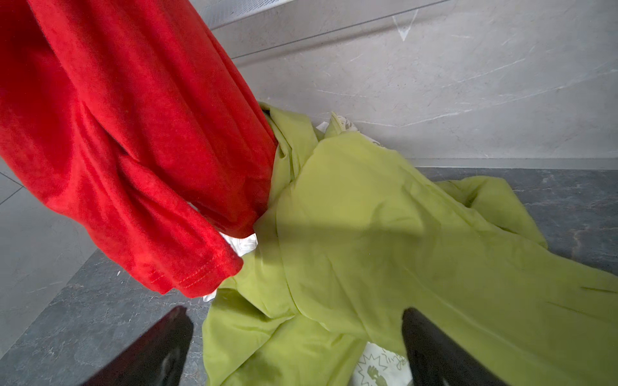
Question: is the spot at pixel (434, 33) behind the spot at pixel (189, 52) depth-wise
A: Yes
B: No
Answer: A

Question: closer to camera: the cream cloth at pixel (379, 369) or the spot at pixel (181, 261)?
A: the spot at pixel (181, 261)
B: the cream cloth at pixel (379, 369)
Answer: A

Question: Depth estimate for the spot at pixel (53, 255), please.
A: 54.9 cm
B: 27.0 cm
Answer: A

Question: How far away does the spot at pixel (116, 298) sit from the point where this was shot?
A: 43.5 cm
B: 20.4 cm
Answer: A

